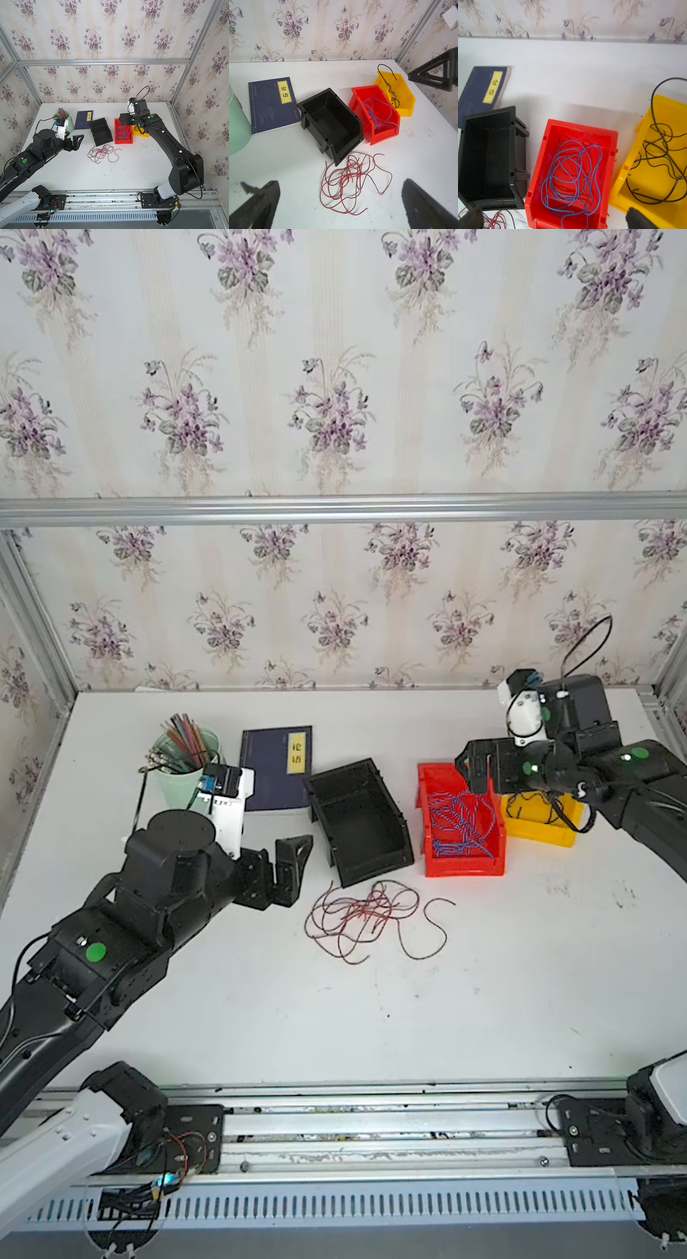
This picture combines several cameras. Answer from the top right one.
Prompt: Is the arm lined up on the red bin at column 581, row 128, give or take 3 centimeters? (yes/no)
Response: No

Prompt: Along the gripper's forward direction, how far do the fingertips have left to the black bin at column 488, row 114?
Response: 22.1 centimeters

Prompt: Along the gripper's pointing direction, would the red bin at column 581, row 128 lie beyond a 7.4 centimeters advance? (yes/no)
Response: Yes

